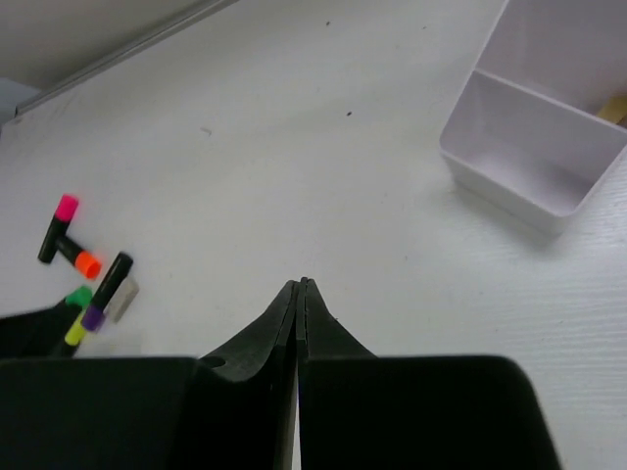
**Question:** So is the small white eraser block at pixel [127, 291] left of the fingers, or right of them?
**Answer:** left

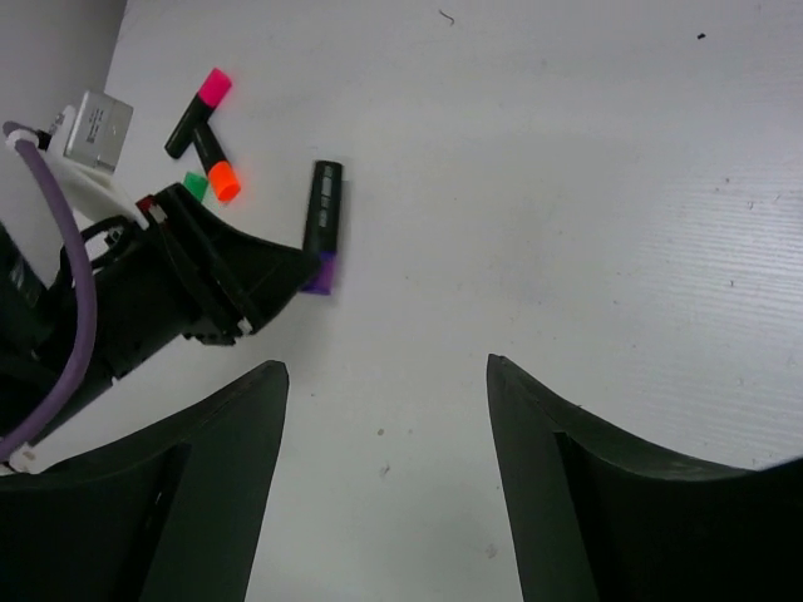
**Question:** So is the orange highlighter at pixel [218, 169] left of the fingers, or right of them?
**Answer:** left

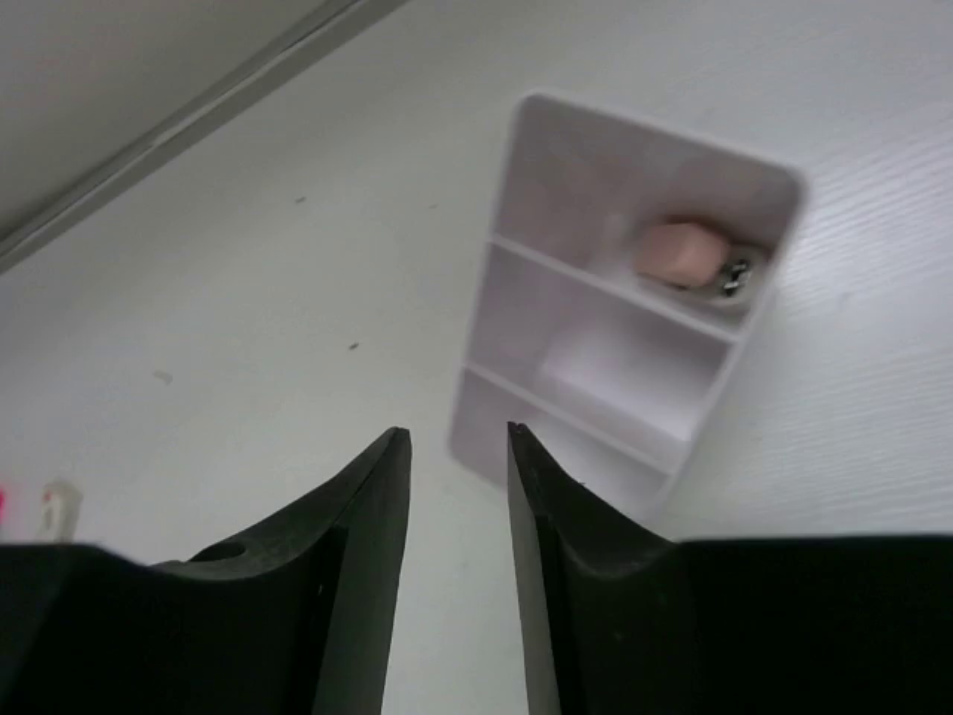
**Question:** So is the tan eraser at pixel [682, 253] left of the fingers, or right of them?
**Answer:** right

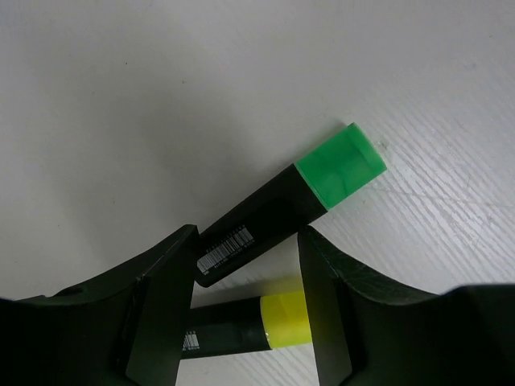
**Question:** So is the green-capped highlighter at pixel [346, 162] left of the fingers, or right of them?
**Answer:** right

